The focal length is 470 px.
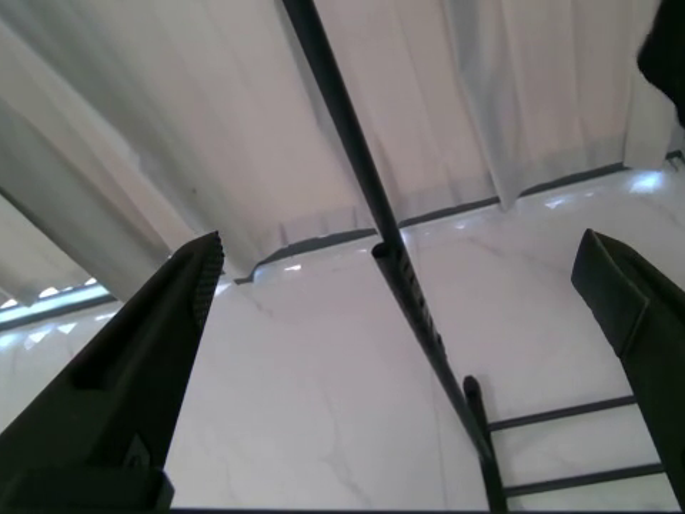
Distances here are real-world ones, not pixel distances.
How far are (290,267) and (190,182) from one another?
0.442 m

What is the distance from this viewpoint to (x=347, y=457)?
1136 mm

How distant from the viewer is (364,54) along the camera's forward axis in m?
1.180

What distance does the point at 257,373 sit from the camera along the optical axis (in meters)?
1.395

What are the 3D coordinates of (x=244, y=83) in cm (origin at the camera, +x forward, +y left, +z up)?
(121.8, 25.3, 45.1)

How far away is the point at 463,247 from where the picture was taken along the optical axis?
4.672 ft

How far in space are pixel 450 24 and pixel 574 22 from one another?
0.313 metres

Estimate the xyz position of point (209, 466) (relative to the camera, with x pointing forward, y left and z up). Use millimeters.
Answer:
(1255, 356, -561)

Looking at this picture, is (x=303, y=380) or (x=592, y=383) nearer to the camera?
(x=592, y=383)

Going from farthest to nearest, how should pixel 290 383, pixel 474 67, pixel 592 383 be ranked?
1. pixel 290 383
2. pixel 474 67
3. pixel 592 383

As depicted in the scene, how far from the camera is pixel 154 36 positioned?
44.23 inches

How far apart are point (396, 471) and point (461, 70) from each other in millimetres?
1003

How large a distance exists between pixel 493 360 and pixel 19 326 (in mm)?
1868

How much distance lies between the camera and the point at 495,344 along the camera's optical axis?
118.1cm

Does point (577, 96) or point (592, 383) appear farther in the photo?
point (577, 96)

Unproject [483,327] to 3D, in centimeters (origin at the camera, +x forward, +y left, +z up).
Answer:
(122.8, -37.7, -18.9)

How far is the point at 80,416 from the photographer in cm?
13.4

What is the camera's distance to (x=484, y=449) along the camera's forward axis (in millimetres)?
923

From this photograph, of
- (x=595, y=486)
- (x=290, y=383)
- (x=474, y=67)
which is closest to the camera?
(x=595, y=486)

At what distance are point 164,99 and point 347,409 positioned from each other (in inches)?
37.24

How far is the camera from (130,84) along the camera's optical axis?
1.172 metres

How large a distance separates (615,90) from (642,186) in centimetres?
29.2
